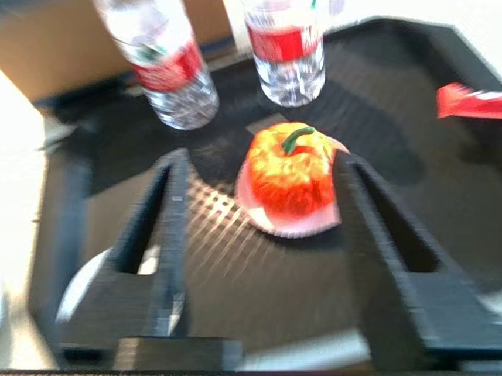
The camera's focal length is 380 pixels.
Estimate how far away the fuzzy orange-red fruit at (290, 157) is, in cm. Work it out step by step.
True size ≈ 8.2 cm
Edge pixels: (290, 123), (290, 218)
Apparent size = 218 - 123 = 95 px
Distance from the camera = focal length · true size / apparent size = 380 · 8.2 / 95 = 32.8 cm
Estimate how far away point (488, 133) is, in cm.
31.9
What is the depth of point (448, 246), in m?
0.290
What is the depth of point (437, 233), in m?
0.297
